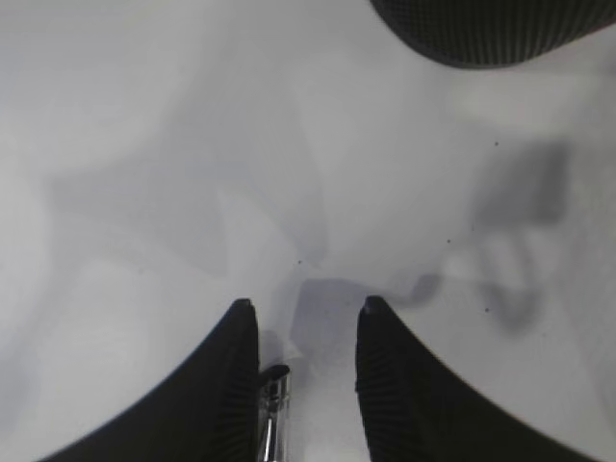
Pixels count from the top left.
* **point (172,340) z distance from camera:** 14.3 cm
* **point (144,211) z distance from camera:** 14.0 cm
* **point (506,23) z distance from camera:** 10.8 cm
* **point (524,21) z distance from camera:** 10.4 cm
